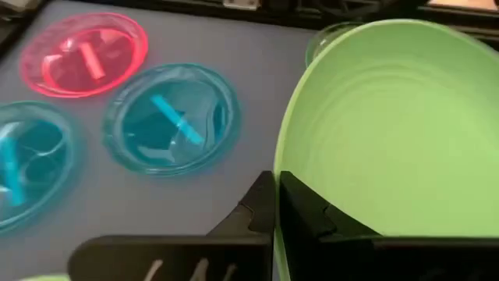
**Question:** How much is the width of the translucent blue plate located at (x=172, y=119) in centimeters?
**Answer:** Best guess: 16.1 cm.

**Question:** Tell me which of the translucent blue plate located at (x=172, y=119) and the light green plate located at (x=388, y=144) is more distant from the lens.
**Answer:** It's the translucent blue plate.

